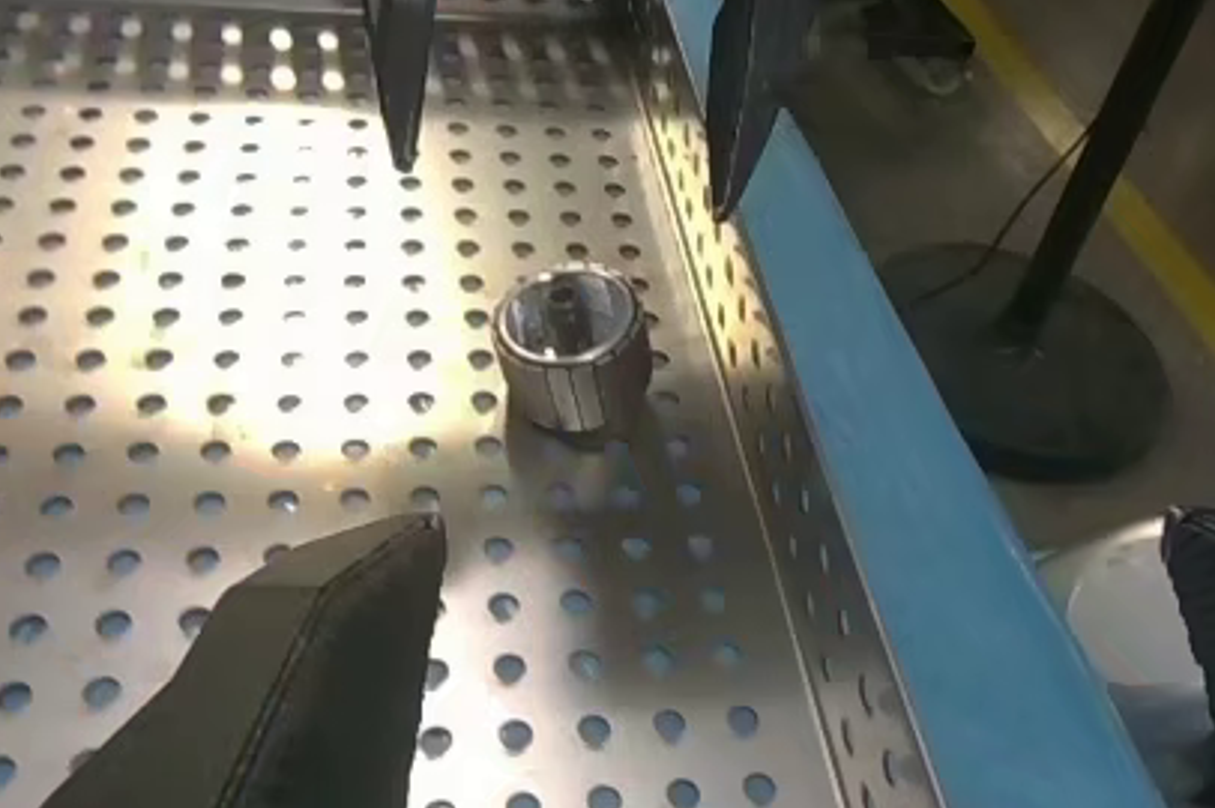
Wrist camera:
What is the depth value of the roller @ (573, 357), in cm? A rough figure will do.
26
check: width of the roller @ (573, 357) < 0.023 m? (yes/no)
no
